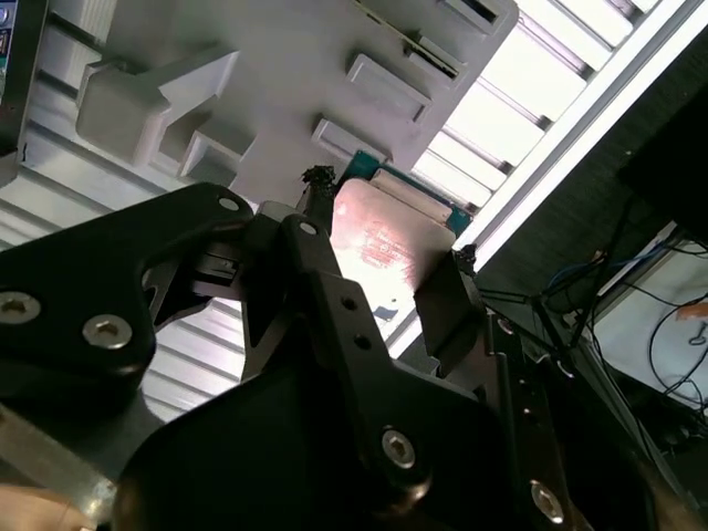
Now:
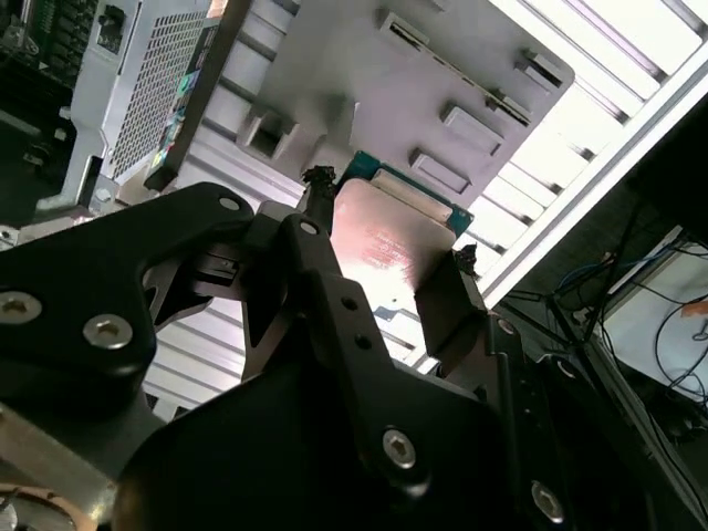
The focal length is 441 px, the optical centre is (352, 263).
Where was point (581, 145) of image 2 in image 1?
[537, 112]
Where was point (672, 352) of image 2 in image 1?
[667, 357]
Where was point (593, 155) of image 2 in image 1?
[550, 123]
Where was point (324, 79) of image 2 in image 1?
[190, 20]
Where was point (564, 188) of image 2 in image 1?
[516, 167]
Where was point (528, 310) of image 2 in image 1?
[513, 312]
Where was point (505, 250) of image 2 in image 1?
hidden
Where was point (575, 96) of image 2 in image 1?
[523, 43]
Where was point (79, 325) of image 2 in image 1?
on the gripper
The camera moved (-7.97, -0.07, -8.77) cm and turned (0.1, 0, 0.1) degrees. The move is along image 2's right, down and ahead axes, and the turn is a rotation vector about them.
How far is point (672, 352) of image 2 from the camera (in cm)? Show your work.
Same point in image 1: (667, 357)
Lens distortion: small
Without the rotation = (667, 357) rotated by (-0.1, 0, -0.1) degrees = (667, 357)
Parallax in x = 667 - 672 = -5 px, too small to triangulate
Depth ≈ 145.6 cm
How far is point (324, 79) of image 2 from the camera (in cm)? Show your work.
Same point in image 1: (190, 20)
Lens distortion: small
Without the rotation = (190, 20) rotated by (-0.1, 0, -0.1) degrees = (190, 21)
Parallax in x = 190 - 324 = -134 px
Pixels from centre = 190 - 352 = -162 px
Depth = (focal length × move right - pixels from centre × move ahead) / parallax = (441 × (-7.97) - (-162) × (-8.77)) / (-134) = (-3514.77 - 1420.74) / (-134) = -4935.51 / (-134) = 36.8 cm
